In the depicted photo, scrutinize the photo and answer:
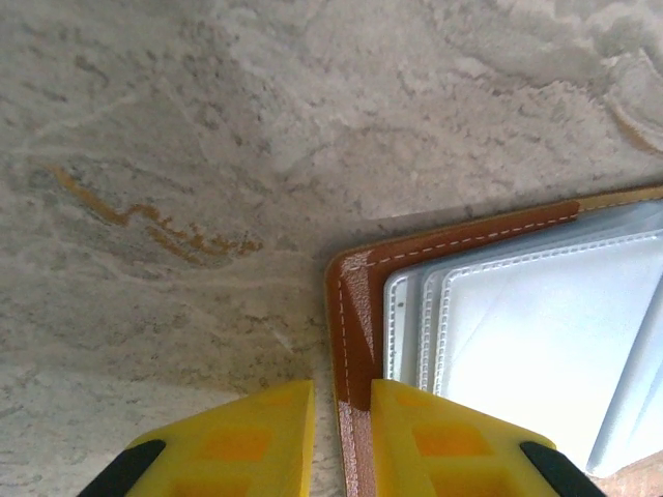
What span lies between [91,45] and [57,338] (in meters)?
0.049

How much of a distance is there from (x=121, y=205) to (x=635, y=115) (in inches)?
3.98

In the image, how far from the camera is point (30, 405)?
0.076 meters

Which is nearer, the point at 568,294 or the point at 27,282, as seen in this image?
the point at 27,282

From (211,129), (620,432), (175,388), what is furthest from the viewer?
(620,432)

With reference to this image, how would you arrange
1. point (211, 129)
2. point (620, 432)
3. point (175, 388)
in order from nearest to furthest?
point (211, 129), point (175, 388), point (620, 432)

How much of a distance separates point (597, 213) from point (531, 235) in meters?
0.019

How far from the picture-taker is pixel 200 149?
0.208 ft

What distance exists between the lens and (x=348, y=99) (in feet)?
0.217

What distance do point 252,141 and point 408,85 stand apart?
2.8 cm

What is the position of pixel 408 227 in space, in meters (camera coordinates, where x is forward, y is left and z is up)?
(0.081, -0.014, 0.004)

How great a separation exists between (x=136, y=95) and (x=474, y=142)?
5.8 cm

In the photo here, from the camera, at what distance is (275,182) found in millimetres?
69

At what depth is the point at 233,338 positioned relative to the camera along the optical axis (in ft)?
0.268

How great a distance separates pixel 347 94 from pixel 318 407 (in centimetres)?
7.2

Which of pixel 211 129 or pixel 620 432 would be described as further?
pixel 620 432

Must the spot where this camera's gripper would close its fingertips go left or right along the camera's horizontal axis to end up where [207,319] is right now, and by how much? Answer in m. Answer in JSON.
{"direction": "left", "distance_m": 0.026}

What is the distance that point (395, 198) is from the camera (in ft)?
0.254

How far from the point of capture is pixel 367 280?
7.9cm

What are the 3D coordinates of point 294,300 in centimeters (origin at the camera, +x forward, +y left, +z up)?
(8.2, 0.8, -1.0)

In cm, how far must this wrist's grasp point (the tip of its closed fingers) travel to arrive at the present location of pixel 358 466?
2.7

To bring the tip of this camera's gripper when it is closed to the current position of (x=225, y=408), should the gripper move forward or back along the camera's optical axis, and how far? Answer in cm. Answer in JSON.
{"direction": "back", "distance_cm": 1.9}

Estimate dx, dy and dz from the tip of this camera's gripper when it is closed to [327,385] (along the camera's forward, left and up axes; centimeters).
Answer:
(0.3, 0.3, 0.3)

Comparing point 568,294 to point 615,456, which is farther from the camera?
point 615,456

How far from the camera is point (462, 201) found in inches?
3.23

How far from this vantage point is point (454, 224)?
0.275ft

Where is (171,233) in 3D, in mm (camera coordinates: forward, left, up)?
(68, 28, 3)
